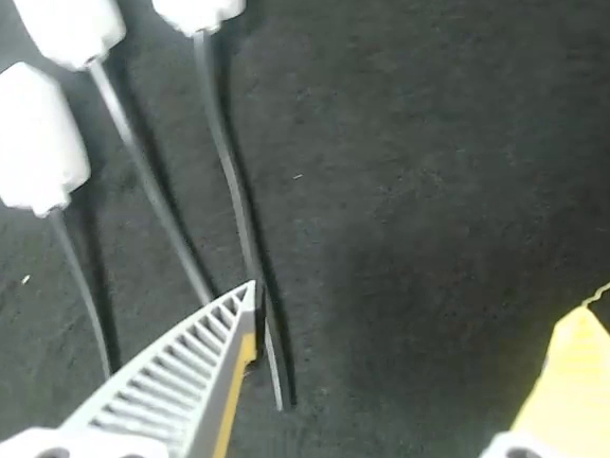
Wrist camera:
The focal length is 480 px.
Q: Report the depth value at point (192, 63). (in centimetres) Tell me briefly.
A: Relative to the camera, point (192, 63) sits at a depth of 17.4cm.
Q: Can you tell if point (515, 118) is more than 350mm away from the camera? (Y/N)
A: N
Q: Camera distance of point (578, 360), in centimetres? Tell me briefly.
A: In camera coordinates, point (578, 360) has a depth of 9.9cm.
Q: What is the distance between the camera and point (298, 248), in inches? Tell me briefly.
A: The depth of point (298, 248) is 6.3in.
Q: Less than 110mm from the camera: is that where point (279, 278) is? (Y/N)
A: N
